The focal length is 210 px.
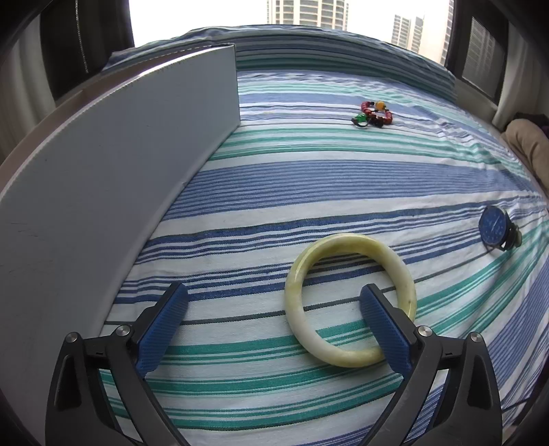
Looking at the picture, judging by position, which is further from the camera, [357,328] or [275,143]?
[275,143]

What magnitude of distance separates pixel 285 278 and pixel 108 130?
5.07 inches

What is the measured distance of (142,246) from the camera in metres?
0.129

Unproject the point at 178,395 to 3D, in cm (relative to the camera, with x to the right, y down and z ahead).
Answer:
(-4.9, 8.8, 7.6)

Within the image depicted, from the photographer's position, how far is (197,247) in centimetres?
13.1

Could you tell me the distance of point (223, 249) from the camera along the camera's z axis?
130 mm

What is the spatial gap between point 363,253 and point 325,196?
55mm

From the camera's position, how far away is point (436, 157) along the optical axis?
0.207 metres

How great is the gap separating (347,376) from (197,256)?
11.2 centimetres

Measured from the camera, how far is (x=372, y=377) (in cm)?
8.3

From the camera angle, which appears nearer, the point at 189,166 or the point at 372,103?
the point at 189,166

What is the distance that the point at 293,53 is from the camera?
0.412 metres

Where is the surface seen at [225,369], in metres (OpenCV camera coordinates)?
(-0.024, 0.072, 0.088)

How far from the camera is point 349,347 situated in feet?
0.309

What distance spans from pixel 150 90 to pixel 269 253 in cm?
12.7

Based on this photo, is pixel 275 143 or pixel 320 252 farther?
pixel 275 143

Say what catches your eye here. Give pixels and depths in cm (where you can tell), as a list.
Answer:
- pale yellow-green bangle (343, 240)
- striped bedspread (309, 178): 17.0 cm
- long grey box (103, 192): 8.6 cm
- watch (494, 228)

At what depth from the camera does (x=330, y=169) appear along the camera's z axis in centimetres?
17.9
